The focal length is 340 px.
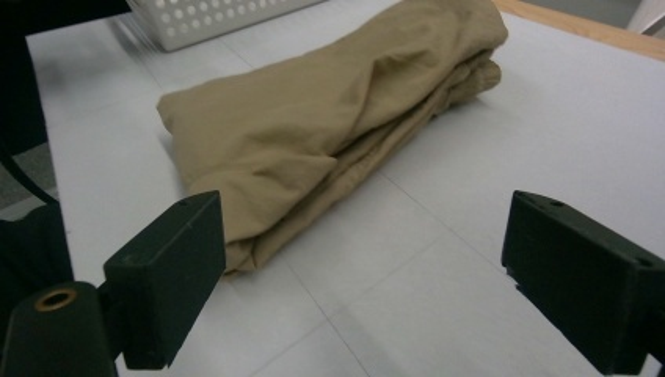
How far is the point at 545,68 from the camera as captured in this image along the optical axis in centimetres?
33.1

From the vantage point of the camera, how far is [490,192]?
23.2cm

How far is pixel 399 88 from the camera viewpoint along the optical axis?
0.23m

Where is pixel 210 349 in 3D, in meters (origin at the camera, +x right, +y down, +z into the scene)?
(-0.062, 0.082, 0.173)

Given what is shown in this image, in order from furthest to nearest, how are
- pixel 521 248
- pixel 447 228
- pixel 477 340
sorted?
pixel 447 228 → pixel 477 340 → pixel 521 248

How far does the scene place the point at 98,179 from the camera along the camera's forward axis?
0.27 meters

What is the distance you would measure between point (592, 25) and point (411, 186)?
1.245ft

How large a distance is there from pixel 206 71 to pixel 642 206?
1.289 ft

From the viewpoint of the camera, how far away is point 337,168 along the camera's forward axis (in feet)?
0.69

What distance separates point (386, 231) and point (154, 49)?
14.62 inches

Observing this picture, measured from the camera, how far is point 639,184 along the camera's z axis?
22.7cm

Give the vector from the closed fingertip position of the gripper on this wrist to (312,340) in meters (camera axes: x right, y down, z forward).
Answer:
(-0.018, 0.069, 0.061)

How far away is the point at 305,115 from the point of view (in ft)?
0.70

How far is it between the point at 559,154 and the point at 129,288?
28.3cm

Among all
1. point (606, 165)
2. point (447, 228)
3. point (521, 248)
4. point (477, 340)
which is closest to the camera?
point (521, 248)

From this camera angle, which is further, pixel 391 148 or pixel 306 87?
pixel 306 87

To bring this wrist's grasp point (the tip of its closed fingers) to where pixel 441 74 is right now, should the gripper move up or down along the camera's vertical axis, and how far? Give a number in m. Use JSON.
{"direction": "up", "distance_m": 0.085}

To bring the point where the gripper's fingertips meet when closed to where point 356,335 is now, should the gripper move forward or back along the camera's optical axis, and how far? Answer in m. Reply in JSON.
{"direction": "forward", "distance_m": 0.061}

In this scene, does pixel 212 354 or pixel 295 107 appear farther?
pixel 295 107

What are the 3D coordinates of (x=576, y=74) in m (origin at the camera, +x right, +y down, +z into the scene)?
(0.233, -0.109, 0.320)

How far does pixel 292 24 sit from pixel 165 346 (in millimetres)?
443

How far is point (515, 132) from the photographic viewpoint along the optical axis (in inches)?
10.66

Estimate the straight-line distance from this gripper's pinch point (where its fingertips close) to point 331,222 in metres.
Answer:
0.11

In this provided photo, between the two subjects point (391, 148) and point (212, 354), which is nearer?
point (212, 354)

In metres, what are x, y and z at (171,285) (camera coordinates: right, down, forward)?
(-0.033, 0.020, 0.071)

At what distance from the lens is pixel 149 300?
65 millimetres

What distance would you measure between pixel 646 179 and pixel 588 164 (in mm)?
34
